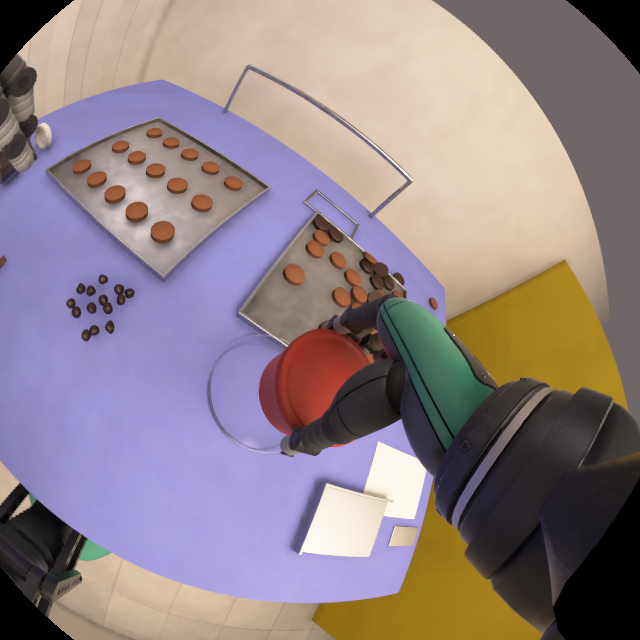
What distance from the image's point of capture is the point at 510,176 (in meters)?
0.797

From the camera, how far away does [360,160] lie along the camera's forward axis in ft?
3.473

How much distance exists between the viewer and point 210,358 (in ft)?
1.447

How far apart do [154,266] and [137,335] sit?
147 mm

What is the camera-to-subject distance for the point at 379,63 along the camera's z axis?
2.067 feet

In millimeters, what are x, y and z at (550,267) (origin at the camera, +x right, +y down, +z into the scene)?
(1434, -327, 1005)

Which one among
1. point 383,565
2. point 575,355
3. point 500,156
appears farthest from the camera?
point 500,156

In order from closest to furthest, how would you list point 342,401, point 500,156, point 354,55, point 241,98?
point 342,401 < point 354,55 < point 500,156 < point 241,98

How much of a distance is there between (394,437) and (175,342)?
614mm

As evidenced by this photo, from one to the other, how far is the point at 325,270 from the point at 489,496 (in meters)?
0.707

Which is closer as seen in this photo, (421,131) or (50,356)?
(50,356)

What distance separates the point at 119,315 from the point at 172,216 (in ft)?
0.927

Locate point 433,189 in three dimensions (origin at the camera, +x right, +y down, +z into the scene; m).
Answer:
(0.587, -0.674, 1.038)

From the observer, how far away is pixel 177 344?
41.2 centimetres

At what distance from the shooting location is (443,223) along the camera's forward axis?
3.790ft

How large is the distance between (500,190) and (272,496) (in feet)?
4.972

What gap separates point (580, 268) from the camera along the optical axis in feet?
2.894

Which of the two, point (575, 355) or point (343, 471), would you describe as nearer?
point (343, 471)

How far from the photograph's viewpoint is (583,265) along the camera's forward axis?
857mm

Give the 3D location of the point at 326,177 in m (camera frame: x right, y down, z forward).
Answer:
(0.030, -0.661, 0.996)

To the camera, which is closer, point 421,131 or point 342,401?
point 342,401

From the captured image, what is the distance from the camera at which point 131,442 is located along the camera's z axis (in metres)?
0.292

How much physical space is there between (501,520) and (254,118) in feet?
5.163
